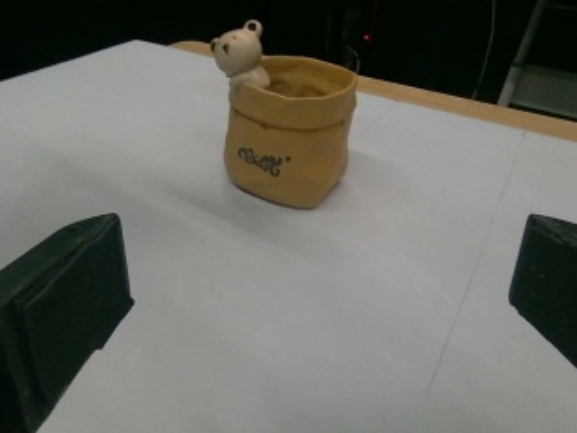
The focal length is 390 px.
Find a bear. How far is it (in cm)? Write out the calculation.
Position in the image: (237, 49)
Edges: (215, 59), (259, 53)
Apparent span = sqrt((259 - 215)**2 + (59 - 53)**2) = 44 px
Real span ~ 2.5 cm
Depth = focal length * real span / apparent span = 390 * 2.5 / 44 = 22.2 cm
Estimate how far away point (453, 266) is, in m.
0.219
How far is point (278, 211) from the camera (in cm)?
25.6
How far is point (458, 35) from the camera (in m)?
1.495
